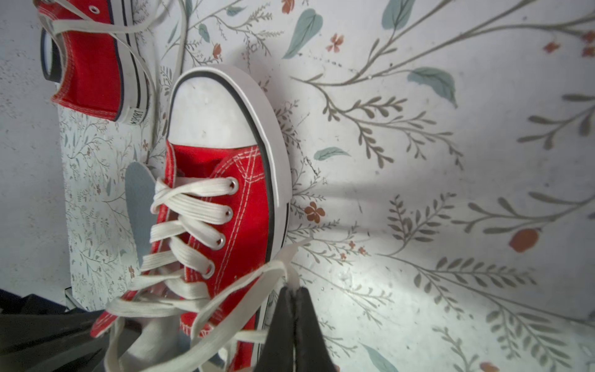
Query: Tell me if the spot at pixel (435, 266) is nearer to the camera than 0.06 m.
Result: no
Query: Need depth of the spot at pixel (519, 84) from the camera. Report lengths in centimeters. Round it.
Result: 9 cm
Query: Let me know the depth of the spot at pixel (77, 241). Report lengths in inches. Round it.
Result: 18 in
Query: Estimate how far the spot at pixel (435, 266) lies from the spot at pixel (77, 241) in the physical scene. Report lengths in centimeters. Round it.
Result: 65 cm
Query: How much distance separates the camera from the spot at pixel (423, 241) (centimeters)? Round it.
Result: 11 cm
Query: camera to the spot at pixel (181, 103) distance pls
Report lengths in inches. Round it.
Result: 5 in
